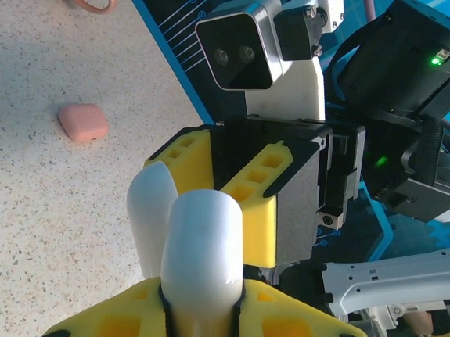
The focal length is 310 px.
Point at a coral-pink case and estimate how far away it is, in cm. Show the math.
Location: (82, 122)
Opposite edges: (60, 122), (107, 122)
Size in pixels = 107 − 60 = 47 px
Actual size ≈ 5.6 cm
Distance from the camera = focal length × actual size ÷ size in pixels = 310 × 5.6 ÷ 47 = 36.9 cm
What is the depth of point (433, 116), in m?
0.202
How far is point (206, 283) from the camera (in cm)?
6.8
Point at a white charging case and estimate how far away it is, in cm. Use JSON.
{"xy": [199, 250], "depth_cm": 7.0}
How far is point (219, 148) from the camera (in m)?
0.187
